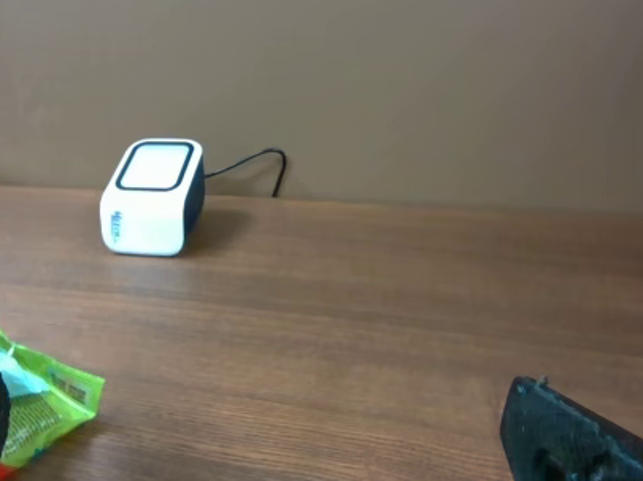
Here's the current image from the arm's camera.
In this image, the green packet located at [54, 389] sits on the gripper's left.
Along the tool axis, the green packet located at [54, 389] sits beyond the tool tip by 15.5 cm.
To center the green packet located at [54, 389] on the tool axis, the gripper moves 11.8 cm to the left and 14.7 cm down.
